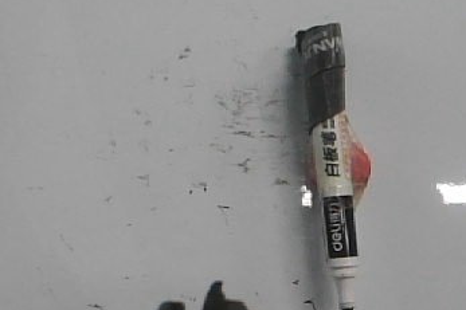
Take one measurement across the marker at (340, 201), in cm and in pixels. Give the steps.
True size ~ 12.6 cm
Opposite edges: (317, 25), (354, 298)
Apparent size = sqrt((354 - 317)**2 + (298 - 25)**2) = 275 px
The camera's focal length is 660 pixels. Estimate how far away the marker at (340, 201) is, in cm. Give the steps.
Depth = focal length * true size / apparent size = 660 * 12.6 / 275 = 30.2 cm
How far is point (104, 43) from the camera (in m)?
0.338
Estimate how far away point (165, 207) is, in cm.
32.8
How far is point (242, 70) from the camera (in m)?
0.332
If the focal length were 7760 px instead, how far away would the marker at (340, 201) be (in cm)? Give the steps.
Depth = focal length * true size / apparent size = 7760 * 12.6 / 275 = 355.5 cm
